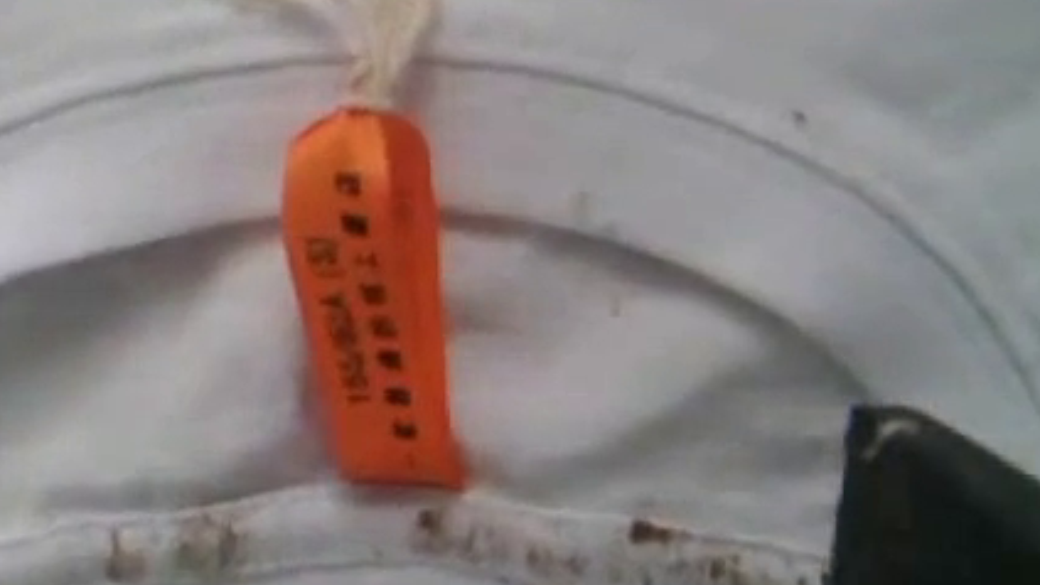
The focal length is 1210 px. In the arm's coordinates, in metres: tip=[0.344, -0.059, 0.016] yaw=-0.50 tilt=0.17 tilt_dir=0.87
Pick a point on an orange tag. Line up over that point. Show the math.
Orange tag: pixel (357, 178)
Going straight down, the gripper lands at: (373, 413)
Error right in the image ≈ -0.002 m
Error up in the image ≈ 0.030 m
Image right, in the arm's axes = (cos(yaw), sin(yaw)) = (cos(-0.50), sin(-0.50)) = (0.878, -0.479)
Image up, in the arm's axes = (-sin(yaw), cos(yaw)) = (0.479, 0.878)
Move = error right × image right + error up × image up = -0.002 × (0.878, -0.479) + 0.030 × (0.479, 0.878) = (0.013, 0.027) m
Target = tip + move = (0.344, -0.059) + (0.013, 0.027) = (0.357, -0.032) m
Distance to move = √(0.013² + 0.027²) = 0.030 m
Already lined up (within 0.02 m)? 0.030 ≥ 0.02, so no
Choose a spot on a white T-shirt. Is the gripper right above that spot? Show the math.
White T-shirt: pixel (790, 77)
Going straight down, the gripper lands at: (373, 413)
Error right in the image ≈ 0.050 m
Error up in the image ≈ 0.039 m
Image right, in the arm's axes = (cos(yaw), sin(yaw)) = (cos(-0.50), sin(-0.50)) = (0.878, -0.479)
Image up, in the arm's axes = (-sin(yaw), cos(yaw)) = (0.479, 0.878)
Move = error right × image right + error up × image up = 0.050 × (0.878, -0.479) + 0.039 × (0.479, 0.878) = (0.063, 0.010) m
Target = tip + move = (0.344, -0.059) + (0.063, 0.010) = (0.407, -0.049) m
Distance to move = √(0.063² + 0.010²) = 0.064 m
Lined up (within 0.02 m)? 0.064 ≥ 0.02, so no
